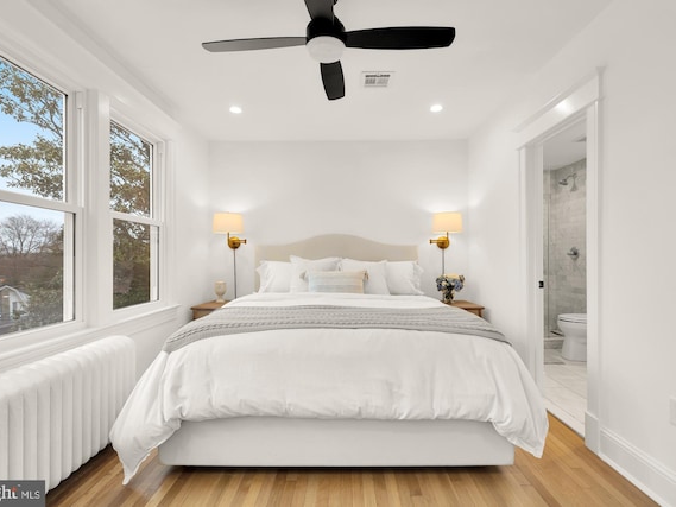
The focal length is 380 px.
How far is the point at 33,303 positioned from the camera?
204cm

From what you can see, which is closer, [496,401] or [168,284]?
[496,401]

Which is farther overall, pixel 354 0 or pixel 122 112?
pixel 122 112

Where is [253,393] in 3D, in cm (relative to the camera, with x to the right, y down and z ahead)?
(-41, 68, 184)

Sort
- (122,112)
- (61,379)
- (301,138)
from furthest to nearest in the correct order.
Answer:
(301,138)
(122,112)
(61,379)

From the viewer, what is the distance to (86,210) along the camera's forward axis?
2.35 m

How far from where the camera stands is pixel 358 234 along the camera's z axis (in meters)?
4.28

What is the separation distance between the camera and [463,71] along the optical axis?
8.86 ft

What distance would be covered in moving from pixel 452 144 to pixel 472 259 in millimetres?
1326

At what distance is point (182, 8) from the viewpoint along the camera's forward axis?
6.71 feet

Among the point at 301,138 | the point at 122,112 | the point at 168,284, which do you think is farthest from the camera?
the point at 301,138

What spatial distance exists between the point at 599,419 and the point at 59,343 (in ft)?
9.80

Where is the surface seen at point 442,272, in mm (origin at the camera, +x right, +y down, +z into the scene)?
(1185, 215, 4245)

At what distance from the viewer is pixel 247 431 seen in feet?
6.25

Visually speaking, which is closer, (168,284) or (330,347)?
(330,347)

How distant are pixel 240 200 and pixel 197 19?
2.33m

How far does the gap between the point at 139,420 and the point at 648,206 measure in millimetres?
2629

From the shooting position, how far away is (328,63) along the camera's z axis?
2026mm

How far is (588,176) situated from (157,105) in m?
3.17

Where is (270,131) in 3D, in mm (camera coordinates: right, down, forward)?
(-708, -1284, 3960)

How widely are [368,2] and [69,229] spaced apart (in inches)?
84.5

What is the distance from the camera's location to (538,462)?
2.03m

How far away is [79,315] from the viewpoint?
7.58ft
